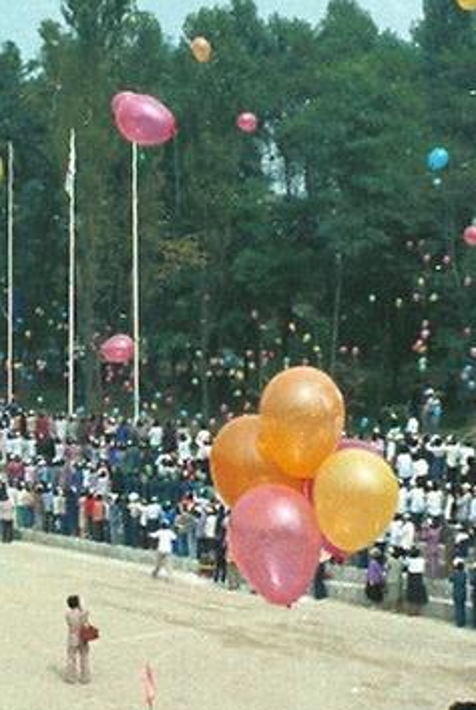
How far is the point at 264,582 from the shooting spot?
20.8 feet

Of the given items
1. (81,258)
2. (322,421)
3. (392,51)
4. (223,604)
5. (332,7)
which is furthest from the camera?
(332,7)

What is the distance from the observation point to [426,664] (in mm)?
14585

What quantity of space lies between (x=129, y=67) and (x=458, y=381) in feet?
33.4

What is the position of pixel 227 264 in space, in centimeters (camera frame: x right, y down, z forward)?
(-24, -214, 3470)

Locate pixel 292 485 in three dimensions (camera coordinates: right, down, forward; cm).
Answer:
(24, 59, 661)

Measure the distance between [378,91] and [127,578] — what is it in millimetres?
17194

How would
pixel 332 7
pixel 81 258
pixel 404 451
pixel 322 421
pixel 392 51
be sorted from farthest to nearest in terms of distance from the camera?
pixel 332 7 > pixel 392 51 > pixel 81 258 > pixel 404 451 > pixel 322 421

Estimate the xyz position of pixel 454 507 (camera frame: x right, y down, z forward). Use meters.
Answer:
(2.72, 1.92, 18.61)

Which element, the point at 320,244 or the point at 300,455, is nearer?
the point at 300,455

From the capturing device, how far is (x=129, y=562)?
811 inches

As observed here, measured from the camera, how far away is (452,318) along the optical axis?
31909mm

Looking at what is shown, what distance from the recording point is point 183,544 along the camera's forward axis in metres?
20.1

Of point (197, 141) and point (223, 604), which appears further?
point (197, 141)

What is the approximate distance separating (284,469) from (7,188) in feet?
97.2

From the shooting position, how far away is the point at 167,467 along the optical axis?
2173 cm

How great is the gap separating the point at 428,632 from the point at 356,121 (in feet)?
60.8

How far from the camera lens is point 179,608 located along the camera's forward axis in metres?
17.3

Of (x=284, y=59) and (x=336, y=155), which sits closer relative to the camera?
(x=336, y=155)

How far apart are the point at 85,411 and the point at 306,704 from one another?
2007cm

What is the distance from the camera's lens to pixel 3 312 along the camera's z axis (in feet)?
119

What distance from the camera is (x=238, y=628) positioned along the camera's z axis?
637 inches

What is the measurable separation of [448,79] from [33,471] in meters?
20.7
